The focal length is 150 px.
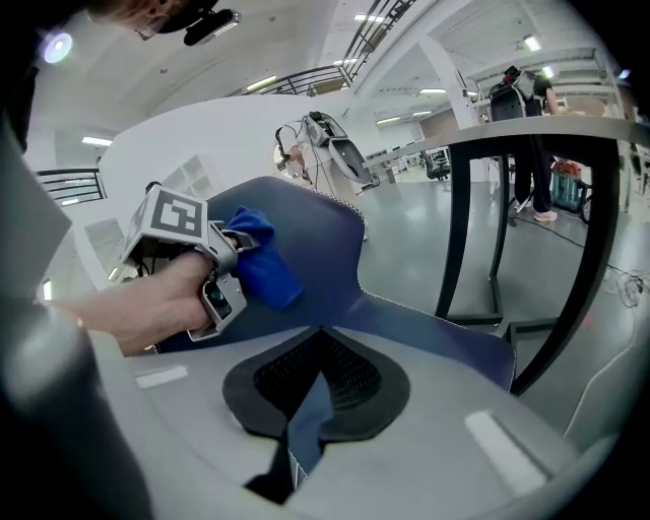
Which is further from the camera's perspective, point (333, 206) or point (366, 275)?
point (366, 275)

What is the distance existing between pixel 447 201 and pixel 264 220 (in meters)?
2.340

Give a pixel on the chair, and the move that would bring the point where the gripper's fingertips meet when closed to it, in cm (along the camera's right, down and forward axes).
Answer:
(316,245), offset (-1.2, -7.4, 21.1)

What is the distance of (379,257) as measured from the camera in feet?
4.422

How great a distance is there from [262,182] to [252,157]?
6.611 feet

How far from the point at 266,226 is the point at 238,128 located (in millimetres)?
2340

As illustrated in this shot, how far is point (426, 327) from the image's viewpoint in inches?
10.41

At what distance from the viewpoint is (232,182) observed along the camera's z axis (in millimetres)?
1775

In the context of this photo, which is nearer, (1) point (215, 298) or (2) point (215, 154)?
(1) point (215, 298)

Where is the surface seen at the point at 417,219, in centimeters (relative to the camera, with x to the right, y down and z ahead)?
(108.0, -41.5, 162.6)

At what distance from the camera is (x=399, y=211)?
6.623 feet

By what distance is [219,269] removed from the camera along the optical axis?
0.496 ft

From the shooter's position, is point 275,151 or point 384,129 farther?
point 384,129

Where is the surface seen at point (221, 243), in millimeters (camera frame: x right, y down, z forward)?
(-120, -14, 158)

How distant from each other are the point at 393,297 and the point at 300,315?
31.78 inches

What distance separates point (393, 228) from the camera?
1703 mm

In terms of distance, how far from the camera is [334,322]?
35.2 centimetres

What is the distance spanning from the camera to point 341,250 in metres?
0.341
